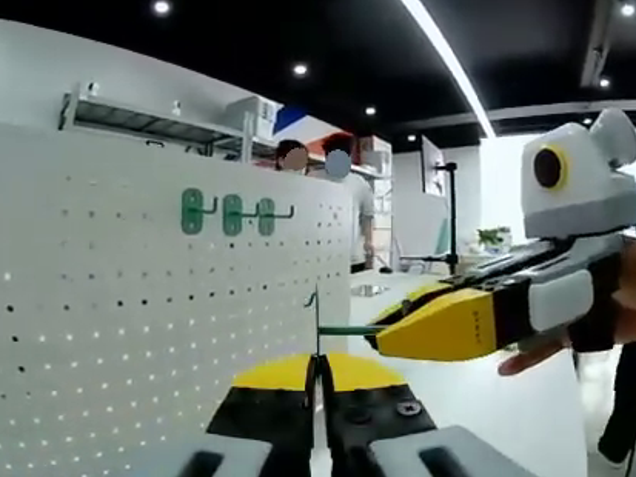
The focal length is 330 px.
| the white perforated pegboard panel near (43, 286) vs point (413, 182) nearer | The white perforated pegboard panel near (43, 286). |
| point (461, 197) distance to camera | 5.27m. |
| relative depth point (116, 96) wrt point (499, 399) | 1.74m. |
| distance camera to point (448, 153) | 5.48m. |
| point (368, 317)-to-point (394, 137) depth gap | 4.48m. |
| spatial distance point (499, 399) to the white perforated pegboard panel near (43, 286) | 0.65m. |
